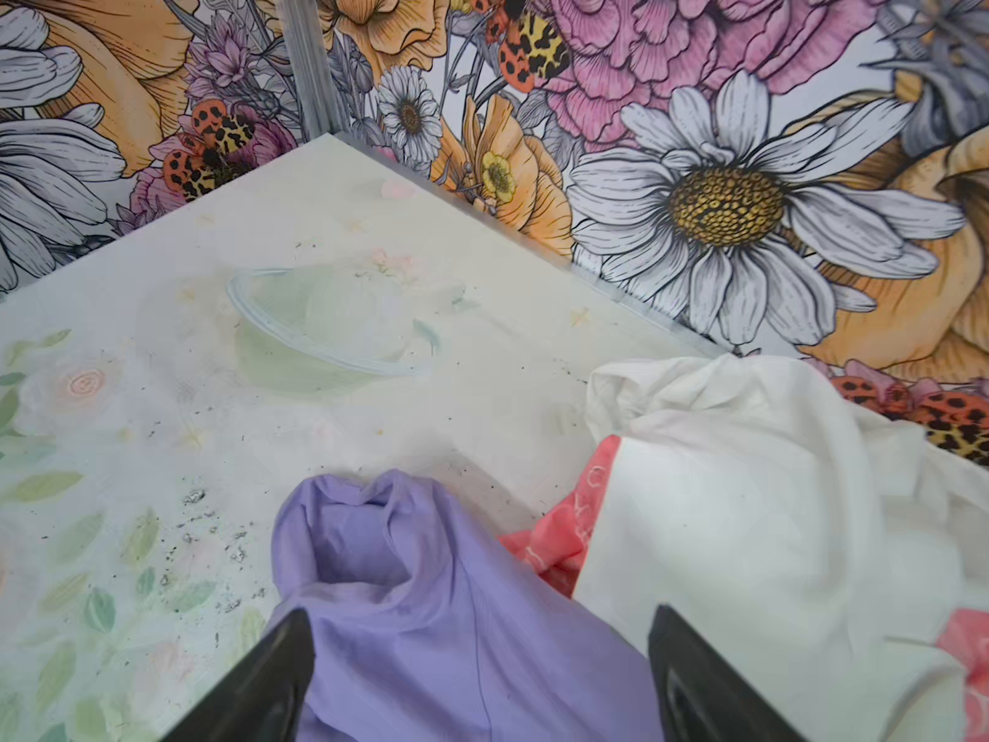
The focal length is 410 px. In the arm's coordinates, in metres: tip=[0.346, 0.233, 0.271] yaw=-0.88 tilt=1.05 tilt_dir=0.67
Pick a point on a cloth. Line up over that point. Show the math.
Cloth: pixel (444, 629)
Going straight down, the gripper lands at: (462, 664)
Error right in the image ~ -0.012 m
Error up in the image ~ 0.017 m
Image right, in the arm's axes = (cos(yaw), sin(yaw)) = (cos(-0.88), sin(-0.88)) = (0.637, -0.771)
Image up, in the arm's axes = (-sin(yaw), cos(yaw)) = (0.771, 0.637)
Move = error right * image right + error up * image up = -0.012 * (0.637, -0.771) + 0.017 * (0.771, 0.637) = (0.005, 0.020) m
Target = tip + move = (0.346, 0.233) + (0.005, 0.020) = (0.351, 0.253) m
Length of the move = sqrt(0.005**2 + 0.020**2) = 0.021 m
Already lined up (within 0.02 m)? 0.021 >= 0.02, so no
